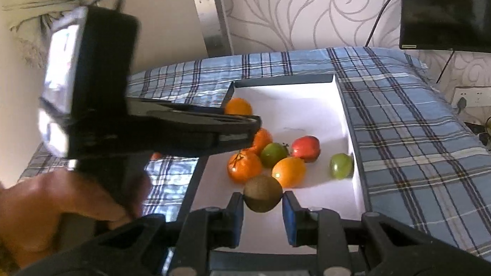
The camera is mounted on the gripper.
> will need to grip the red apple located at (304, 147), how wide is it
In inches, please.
1.3 inches wide.
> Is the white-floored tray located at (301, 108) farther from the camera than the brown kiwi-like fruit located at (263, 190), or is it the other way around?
I think the white-floored tray.
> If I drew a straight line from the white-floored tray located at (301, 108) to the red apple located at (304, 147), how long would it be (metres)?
About 0.120 metres apart.
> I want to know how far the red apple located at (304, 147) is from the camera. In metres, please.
Maybe 0.294 metres.
